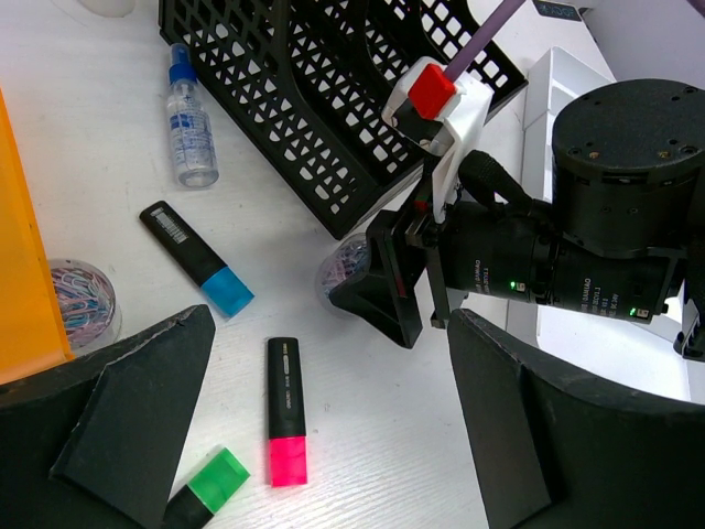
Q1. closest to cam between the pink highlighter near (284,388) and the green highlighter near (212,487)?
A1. The green highlighter.

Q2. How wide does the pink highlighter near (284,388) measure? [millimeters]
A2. About 25 mm.

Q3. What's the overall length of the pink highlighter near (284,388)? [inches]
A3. About 4.0 in.

